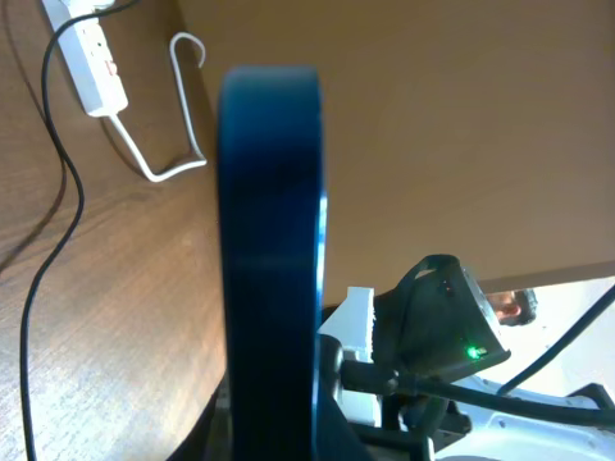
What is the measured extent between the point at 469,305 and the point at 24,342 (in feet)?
0.997

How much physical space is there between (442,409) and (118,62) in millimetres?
534

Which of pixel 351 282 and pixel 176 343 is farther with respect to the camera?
pixel 351 282

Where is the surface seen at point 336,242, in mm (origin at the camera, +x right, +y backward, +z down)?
(61, -925, 27)

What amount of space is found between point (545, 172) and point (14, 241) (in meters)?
0.880

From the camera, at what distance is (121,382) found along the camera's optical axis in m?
0.387

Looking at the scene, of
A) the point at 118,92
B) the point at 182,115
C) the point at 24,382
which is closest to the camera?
the point at 24,382

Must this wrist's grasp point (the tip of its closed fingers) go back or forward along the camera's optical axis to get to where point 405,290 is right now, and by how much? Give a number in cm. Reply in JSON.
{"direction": "forward", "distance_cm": 15.9}

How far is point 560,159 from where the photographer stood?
831 mm

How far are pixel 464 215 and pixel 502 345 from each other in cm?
69.7

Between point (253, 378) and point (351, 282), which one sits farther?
point (351, 282)

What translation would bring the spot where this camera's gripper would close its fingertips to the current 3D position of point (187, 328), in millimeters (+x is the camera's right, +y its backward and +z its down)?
(-153, -453, 98)

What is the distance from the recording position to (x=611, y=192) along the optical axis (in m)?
0.838

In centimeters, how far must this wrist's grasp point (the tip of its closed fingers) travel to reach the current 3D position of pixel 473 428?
26.5

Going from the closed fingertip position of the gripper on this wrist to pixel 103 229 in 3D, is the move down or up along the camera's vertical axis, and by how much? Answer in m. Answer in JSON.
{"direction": "up", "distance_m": 0.035}

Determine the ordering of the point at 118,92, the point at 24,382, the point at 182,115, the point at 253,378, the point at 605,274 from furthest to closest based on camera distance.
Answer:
the point at 605,274 → the point at 182,115 → the point at 118,92 → the point at 24,382 → the point at 253,378

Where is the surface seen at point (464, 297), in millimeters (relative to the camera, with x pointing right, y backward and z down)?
(84, -232, 37)

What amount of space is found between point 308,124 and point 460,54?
0.857 metres

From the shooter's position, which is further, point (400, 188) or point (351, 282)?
point (351, 282)

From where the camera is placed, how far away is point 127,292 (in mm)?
430

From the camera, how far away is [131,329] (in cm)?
42.3

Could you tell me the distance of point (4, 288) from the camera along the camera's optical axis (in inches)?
11.14

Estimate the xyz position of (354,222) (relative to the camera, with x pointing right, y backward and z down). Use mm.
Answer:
(98, -908, -18)

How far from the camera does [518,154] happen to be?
0.837 metres

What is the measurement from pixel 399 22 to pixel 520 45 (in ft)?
0.732

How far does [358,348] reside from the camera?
0.167 m

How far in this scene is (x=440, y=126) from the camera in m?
0.836
